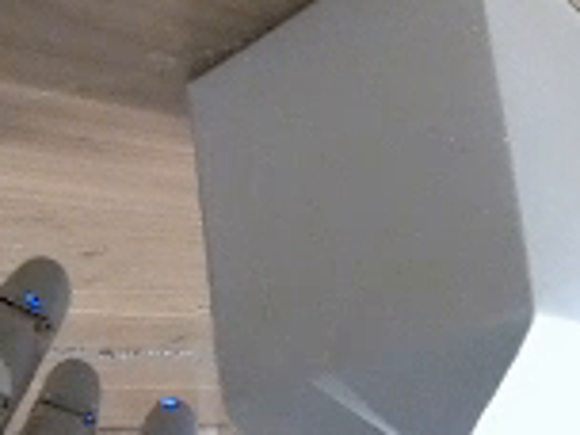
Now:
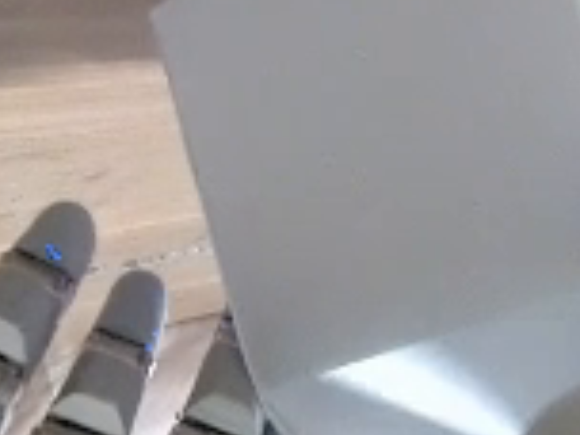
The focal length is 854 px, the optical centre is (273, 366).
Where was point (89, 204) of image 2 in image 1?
[75, 273]
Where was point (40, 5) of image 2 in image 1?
[78, 84]
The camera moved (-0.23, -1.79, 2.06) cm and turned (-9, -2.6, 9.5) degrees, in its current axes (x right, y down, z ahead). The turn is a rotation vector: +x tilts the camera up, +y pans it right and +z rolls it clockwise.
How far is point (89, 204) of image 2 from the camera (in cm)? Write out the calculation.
Match in image 1: (75, 273)
Lens distortion: small, but non-square pixels can throw off triangulation
Estimated depth: about 32.1 cm
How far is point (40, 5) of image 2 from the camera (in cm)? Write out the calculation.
Match in image 1: (78, 84)
Lens distortion: small, but non-square pixels can throw off triangulation
Estimated depth: about 17.6 cm
